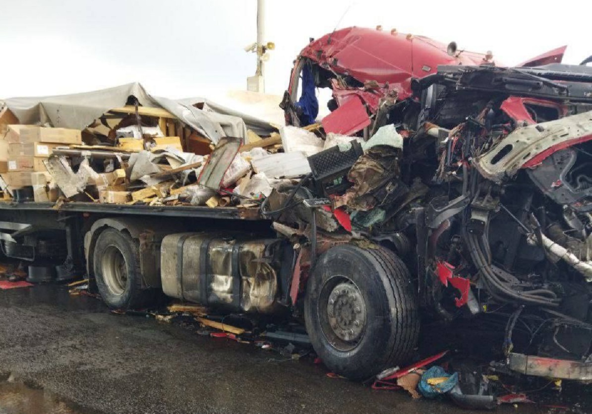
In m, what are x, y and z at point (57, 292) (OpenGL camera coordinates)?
(-3.68, -1.32, -8.05)

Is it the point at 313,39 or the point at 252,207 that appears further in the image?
the point at 313,39

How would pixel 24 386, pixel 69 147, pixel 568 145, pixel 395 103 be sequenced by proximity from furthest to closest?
pixel 69 147
pixel 395 103
pixel 24 386
pixel 568 145

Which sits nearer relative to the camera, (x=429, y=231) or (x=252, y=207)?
(x=429, y=231)

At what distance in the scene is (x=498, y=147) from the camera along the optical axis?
369cm

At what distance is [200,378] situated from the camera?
4.36m

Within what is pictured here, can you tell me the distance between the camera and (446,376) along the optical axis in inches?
156

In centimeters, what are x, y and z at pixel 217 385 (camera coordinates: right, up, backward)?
(-63, -143, -420)

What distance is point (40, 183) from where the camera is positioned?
26.2 ft

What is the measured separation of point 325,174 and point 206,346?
2161 millimetres

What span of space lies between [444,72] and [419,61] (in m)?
2.67

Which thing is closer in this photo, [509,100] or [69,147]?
[509,100]

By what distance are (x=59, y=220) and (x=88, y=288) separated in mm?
1144

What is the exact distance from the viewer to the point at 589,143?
3.65 meters

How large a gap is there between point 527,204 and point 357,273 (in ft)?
4.42

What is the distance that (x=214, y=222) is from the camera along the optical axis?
6.25 meters

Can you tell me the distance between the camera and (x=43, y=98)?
9758 mm

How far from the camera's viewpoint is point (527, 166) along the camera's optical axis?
3.50 metres

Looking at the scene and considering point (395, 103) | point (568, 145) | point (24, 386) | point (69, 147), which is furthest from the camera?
point (69, 147)

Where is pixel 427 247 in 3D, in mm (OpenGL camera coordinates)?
(1016, -315, -4043)

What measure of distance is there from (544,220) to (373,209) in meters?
1.36

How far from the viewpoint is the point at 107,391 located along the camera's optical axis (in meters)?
4.06

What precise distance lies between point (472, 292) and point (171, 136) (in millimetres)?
7860
